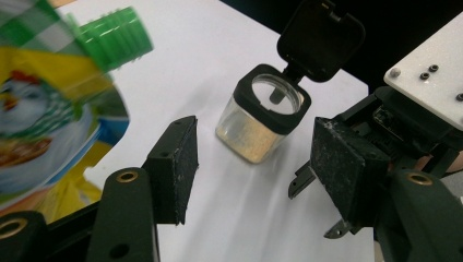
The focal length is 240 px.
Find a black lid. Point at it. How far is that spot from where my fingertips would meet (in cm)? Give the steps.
Where the fingertips would meet: pixel (252, 135), depth ≈ 11.2 cm
Black lid: pixel (320, 40), depth ≈ 25.0 cm
Forward = object depth - fingertip depth = 25.0 - 11.2 = 13.8 cm
Right of the fingertips ≈ 8.4 cm
Down from the fingertips ≈ -9.8 cm
Straight-line distance = √(forward² + right² + down²) = √(13.8² + 8.4² + (-9.8)²) = 18.9 cm
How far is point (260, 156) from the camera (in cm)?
27.9
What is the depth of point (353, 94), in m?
0.461
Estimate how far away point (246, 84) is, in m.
0.241
